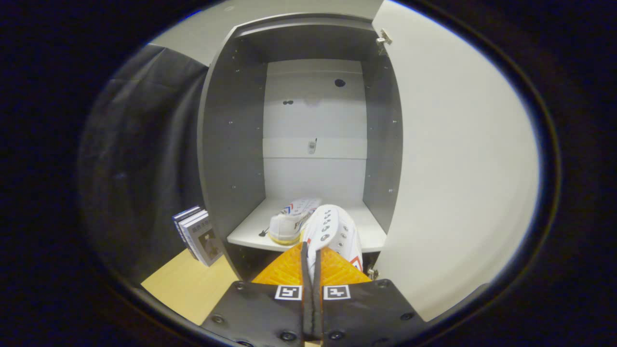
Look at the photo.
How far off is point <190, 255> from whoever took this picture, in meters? Estimated at 0.489 meters.
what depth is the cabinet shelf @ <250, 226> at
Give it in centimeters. 33.9 centimeters or so.
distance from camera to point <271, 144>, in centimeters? 50.6 centimeters from the camera.
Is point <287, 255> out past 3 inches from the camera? yes
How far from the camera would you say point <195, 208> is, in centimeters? I'd estimate 53.2 centimeters.
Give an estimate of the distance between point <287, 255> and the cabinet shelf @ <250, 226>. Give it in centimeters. About 26.1 centimeters.
